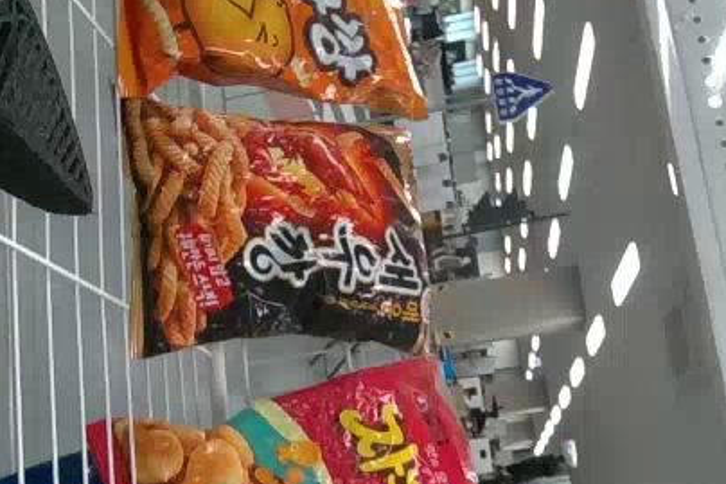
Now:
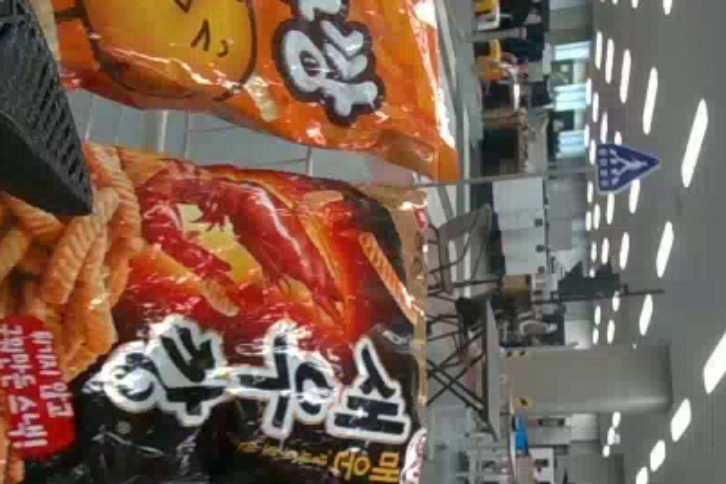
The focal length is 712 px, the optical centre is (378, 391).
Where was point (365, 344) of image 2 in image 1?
[391, 231]
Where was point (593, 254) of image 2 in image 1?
[498, 184]
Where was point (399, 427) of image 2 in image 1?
[415, 285]
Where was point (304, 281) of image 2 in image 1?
[351, 192]
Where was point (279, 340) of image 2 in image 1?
[342, 230]
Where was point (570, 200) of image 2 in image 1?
[471, 132]
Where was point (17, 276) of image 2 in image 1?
[181, 201]
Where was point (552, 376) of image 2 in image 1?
[472, 307]
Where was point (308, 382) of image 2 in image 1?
[362, 256]
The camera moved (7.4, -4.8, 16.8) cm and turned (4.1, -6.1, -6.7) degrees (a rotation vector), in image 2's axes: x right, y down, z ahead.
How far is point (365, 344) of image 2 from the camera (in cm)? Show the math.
In image 1: (391, 231)
Lens distortion: small
Corrected for the turn = (391, 231) rotated by (-4.1, 6.1, 6.7) degrees = (482, 290)
Parallax in x = 482 - 365 = 117 px
Pixels from centre = 482 - 378 = 104 px
Depth = (focal length · move right - pixels from centre · move ahead) / parallax = (712 · 7.4 - 104 · 16.8) / 117 = (5268.8 - 1747.2) / 117 = 3521.6 / 117 = 30.1 cm
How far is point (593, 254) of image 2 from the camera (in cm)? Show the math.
In image 1: (498, 184)
Lens distortion: small
Corrected for the turn = (498, 184) rotated by (-4.1, 6.1, 6.7) degrees = (596, 253)
Parallax in x = 596 - 593 = 3 px, too small to triangulate
Depth ≈ 653.5 cm
